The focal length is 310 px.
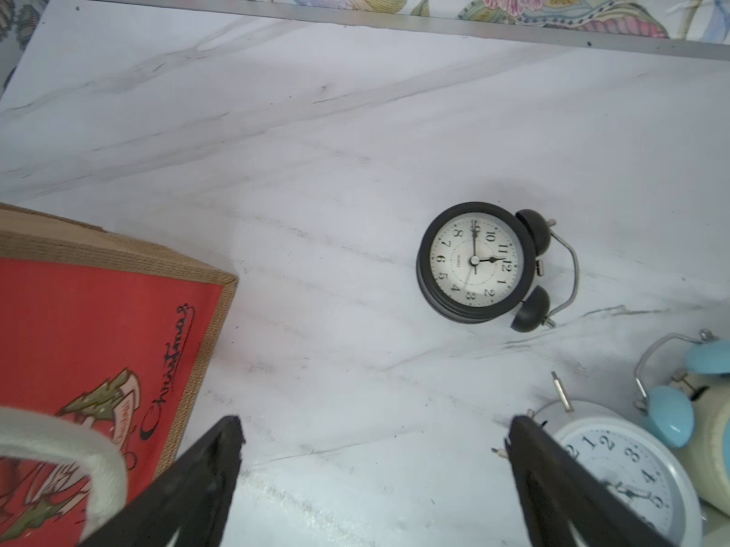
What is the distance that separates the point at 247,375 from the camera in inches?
11.72

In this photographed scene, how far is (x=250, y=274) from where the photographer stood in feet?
1.028

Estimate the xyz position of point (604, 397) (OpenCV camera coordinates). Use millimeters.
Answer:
(179, 86, 227)

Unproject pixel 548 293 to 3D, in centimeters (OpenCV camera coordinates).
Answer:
(13.5, 1.3, 22.2)

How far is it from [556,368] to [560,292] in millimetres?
56

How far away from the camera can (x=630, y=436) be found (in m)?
0.185

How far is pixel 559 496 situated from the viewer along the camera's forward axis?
0.234ft

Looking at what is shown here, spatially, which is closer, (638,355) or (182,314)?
(638,355)

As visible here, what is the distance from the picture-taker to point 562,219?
9.84 inches

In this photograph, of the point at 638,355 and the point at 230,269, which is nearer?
the point at 638,355

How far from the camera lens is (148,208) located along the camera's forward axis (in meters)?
0.355

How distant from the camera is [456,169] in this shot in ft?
0.909

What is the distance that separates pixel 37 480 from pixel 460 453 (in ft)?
0.915

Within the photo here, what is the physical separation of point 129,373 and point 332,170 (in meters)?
0.230

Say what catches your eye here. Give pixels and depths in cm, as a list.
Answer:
- black twin-bell alarm clock (477,262): 22.1 cm
- bag (77,323): 18.9 cm
- white clock (617,474): 18.9 cm

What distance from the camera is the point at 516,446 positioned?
0.304 feet

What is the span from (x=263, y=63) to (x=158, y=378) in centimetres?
32.3

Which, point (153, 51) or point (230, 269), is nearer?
point (230, 269)
